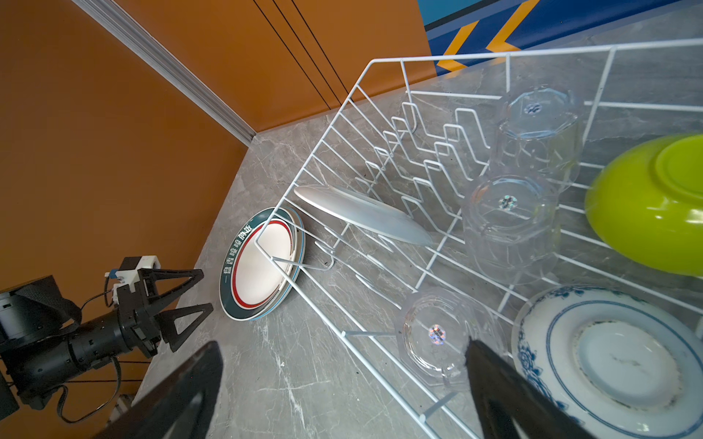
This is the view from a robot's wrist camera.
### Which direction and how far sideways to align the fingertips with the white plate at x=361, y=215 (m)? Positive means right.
0.020

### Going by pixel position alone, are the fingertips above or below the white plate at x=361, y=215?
below

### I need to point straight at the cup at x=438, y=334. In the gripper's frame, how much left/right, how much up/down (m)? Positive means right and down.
(0.076, 0.077)

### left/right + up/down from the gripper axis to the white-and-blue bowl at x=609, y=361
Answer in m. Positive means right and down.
(0.176, 0.067)

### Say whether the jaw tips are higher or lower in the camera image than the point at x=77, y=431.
higher

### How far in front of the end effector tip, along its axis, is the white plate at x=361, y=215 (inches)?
5.4

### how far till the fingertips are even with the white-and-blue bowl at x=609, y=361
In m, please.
0.040

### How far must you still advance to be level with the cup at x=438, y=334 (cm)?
6.9

